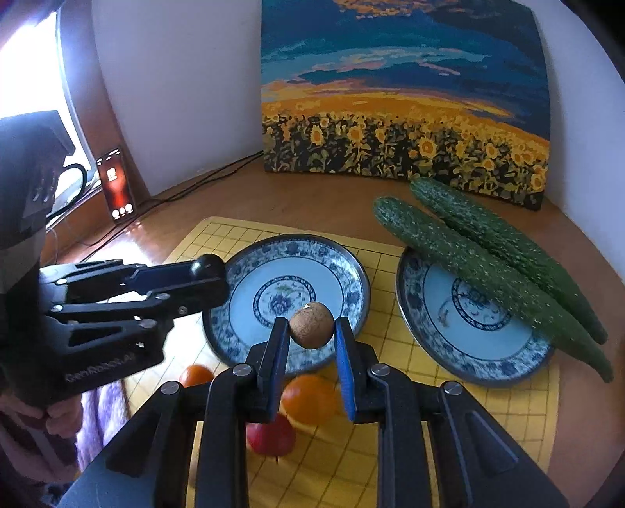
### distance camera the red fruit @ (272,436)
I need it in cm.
11.4 cm.

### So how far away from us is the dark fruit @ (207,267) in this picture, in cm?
14.5 cm.

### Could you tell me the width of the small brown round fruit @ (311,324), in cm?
2.2 cm.

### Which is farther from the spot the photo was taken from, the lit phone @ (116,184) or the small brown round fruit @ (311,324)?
The lit phone.

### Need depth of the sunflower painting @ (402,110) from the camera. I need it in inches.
10.9 in.

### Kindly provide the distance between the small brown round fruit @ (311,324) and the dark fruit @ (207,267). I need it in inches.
3.2 in.

